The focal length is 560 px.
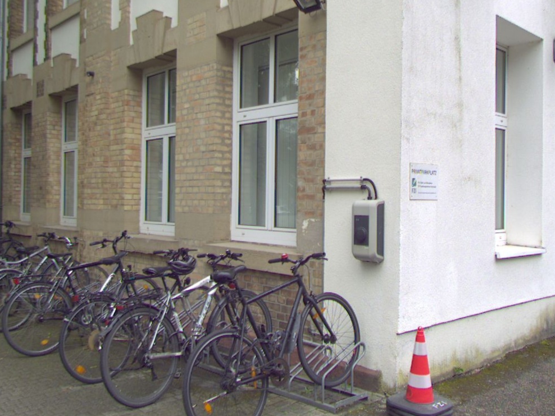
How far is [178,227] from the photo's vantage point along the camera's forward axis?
6814mm

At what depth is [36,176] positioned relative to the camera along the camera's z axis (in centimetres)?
1027

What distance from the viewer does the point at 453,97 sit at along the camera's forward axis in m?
4.90

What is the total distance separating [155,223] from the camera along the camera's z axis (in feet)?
25.3

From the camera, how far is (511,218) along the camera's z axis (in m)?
6.51

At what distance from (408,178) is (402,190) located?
0.38ft

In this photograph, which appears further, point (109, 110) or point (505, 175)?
point (109, 110)

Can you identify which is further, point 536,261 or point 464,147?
point 536,261

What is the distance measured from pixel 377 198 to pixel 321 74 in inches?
54.1

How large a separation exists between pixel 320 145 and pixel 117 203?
155 inches

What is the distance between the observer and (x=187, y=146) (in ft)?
21.9

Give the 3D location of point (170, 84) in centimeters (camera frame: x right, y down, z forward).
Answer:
(-144, -160, 742)

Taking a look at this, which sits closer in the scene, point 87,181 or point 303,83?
point 303,83

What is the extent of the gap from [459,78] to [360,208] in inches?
60.4

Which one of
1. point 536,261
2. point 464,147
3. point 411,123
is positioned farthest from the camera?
point 536,261

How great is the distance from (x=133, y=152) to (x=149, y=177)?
419mm

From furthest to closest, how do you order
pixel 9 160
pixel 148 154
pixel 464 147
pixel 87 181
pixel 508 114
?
pixel 9 160 > pixel 87 181 > pixel 148 154 > pixel 508 114 > pixel 464 147

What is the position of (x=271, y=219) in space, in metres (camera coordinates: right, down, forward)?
(-0.07, 0.12, 5.99)

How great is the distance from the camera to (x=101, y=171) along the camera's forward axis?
320 inches

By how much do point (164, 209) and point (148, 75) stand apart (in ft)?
6.33

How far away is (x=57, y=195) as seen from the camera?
33.0ft

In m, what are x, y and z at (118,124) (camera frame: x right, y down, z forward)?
(-2.29, -1.15, 7.94)

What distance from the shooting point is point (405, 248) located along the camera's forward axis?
4.41m
